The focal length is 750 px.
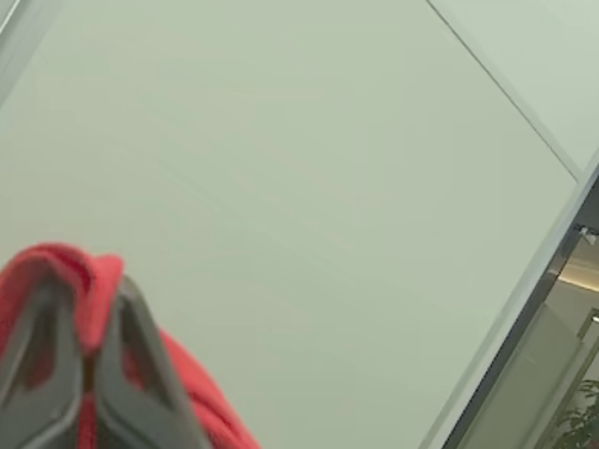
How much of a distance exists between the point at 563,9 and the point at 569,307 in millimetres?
3425

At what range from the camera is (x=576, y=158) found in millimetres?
1305

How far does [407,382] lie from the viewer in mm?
1328

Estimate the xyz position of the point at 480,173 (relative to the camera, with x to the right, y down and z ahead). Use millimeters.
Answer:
(244, -72, 1187)

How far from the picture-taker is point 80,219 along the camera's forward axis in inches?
32.72

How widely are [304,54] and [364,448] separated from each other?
66.6cm

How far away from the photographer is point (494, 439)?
14.203 ft

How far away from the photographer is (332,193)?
1.125m

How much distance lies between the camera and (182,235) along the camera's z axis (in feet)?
3.102

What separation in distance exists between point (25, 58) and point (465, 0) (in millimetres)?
606

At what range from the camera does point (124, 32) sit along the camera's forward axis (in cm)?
81.2

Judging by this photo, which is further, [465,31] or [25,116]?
[465,31]

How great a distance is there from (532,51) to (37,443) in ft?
3.908

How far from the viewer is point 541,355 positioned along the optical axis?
14.221ft

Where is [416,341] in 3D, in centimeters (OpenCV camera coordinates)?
(18.0, 19.0, 131.5)

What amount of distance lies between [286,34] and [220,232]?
262 millimetres

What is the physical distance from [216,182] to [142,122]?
142 millimetres

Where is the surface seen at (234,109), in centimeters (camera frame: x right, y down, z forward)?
(-8.0, -14.5, 95.5)

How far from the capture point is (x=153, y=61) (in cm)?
84.9
